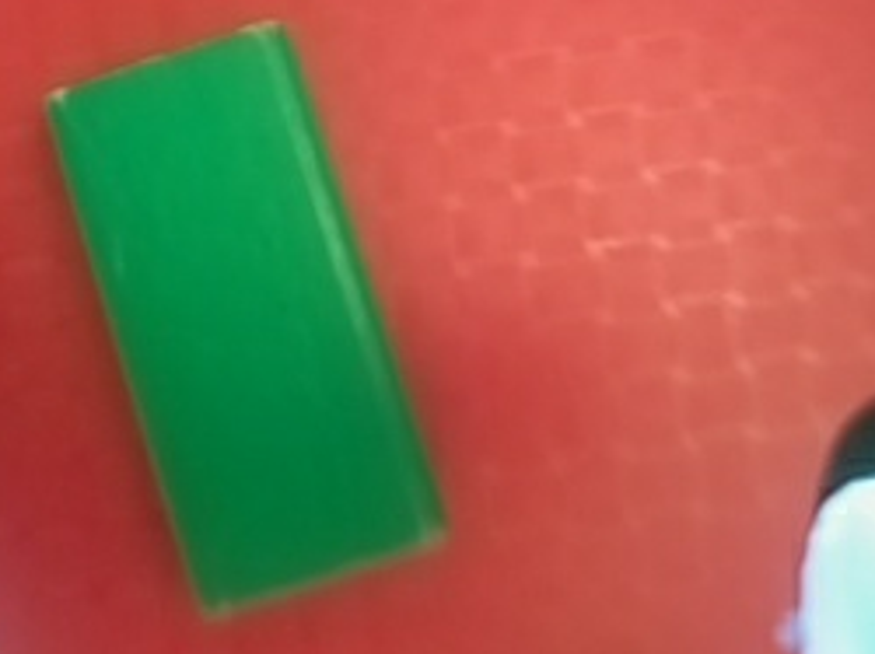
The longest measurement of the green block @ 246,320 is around 6.2 cm.
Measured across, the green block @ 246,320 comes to 3.0 cm.
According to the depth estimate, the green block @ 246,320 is 13.0 cm from the camera.
